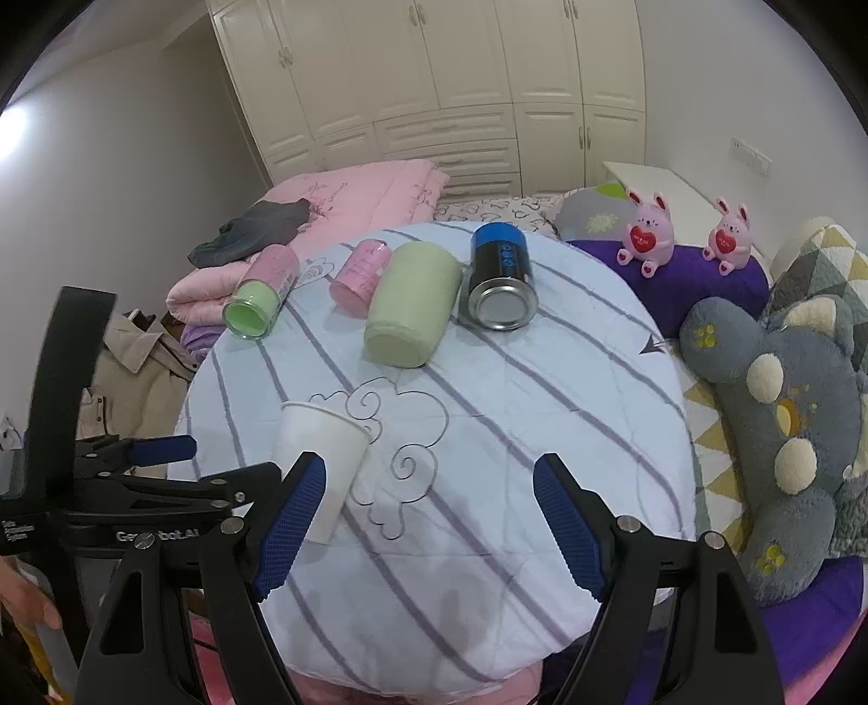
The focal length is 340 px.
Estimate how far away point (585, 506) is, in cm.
8.0
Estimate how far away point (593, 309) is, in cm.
31.3
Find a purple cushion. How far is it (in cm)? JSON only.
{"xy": [688, 280], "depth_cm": 52.9}
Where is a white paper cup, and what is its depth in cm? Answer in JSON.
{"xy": [308, 427], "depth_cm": 21.3}
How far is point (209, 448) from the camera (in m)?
0.297
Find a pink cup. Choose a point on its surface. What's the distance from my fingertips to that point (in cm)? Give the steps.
Where the fingertips would meet: pixel (431, 463), depth ≈ 12.9 cm
Pink cup: pixel (353, 287), depth ≈ 33.9 cm
Ahead = object depth - fingertip depth = 33.9 - 12.9 = 21.0 cm
Right of the fingertips ≈ -7.9 cm
Down from the fingertips ≈ -12.5 cm
Distance = sqrt(ahead^2 + right^2 + down^2) = sqrt(21.0^2 + (-7.9)^2 + (-12.5)^2) = 25.7 cm
